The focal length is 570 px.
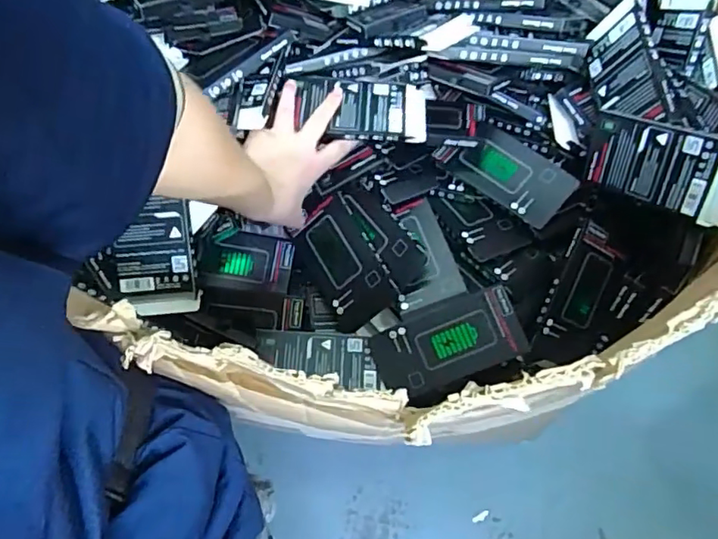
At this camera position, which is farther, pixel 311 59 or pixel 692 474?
pixel 692 474

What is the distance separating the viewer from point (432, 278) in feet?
2.026

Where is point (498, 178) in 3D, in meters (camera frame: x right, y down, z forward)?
(0.159, -0.104, 0.654)

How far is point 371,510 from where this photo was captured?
829 millimetres

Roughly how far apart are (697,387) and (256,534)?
0.808 metres

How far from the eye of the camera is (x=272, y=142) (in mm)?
564

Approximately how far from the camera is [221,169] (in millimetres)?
412

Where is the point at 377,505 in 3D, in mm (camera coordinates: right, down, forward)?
(27, 345, 831)

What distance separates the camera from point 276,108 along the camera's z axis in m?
0.578

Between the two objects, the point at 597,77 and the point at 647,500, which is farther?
the point at 647,500

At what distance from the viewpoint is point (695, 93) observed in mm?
562

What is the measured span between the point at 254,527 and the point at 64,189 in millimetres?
273

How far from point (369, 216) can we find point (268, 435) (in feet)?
1.440

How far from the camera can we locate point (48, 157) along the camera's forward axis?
186mm

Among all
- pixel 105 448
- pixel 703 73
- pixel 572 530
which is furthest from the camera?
pixel 572 530

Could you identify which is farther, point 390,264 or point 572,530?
point 572,530

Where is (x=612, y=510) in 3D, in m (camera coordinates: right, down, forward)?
(0.368, 0.351, 0.832)

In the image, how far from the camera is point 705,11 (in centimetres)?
57.4

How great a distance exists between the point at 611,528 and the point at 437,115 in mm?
634

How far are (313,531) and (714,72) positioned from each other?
2.482 ft

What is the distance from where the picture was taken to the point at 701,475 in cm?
85.6

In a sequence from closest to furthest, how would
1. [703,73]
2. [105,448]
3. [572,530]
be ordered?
[105,448] → [703,73] → [572,530]

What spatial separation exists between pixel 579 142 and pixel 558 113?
0.040 m
